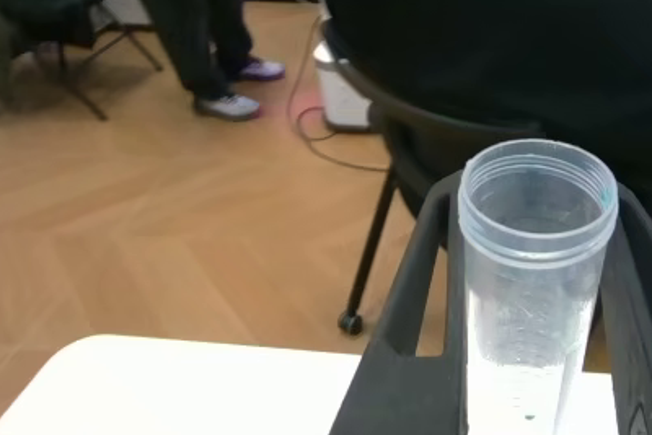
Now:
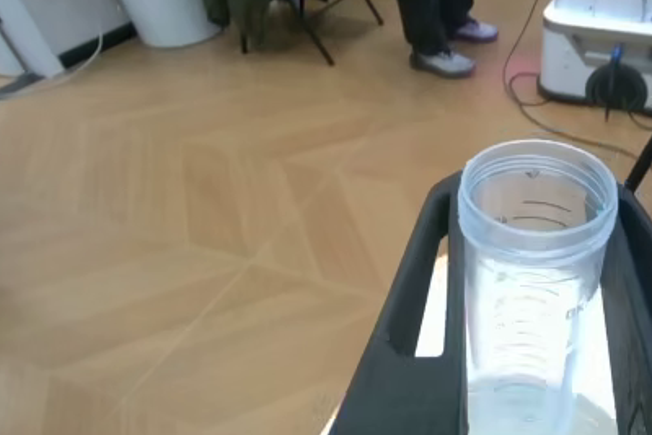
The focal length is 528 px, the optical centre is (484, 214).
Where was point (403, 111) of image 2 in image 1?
[187, 161]
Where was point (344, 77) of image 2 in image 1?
[120, 131]
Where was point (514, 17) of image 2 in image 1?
[295, 51]
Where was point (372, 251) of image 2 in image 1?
[158, 311]
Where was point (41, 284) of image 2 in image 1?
out of view
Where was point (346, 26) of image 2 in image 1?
[120, 75]
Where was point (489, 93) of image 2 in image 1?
[278, 132]
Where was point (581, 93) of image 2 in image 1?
[363, 123]
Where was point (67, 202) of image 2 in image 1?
out of view
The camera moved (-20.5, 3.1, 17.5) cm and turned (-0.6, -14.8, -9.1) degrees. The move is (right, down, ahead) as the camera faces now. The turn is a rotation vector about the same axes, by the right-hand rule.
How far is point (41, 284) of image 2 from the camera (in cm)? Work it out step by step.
Match in image 1: out of view, so can't triangulate
Depth by eye ≈ 127.0 cm
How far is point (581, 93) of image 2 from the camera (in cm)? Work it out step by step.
Match in image 1: (363, 123)
Lens distortion: small
Corrected for the turn = (363, 123) rotated by (0.6, 14.8, 9.1) degrees = (517, 112)
Parallax in x = 517 − 581 = -64 px
Pixels from centre = 517 − 484 = 33 px
Depth = (focal length × move right − pixels from centre × move ahead) / parallax = (528 × (-20.5) − 33 × 17.5) / (-64) = (-10824 − 577.5) / (-64) = -11401.5 / (-64) = 178.1 cm
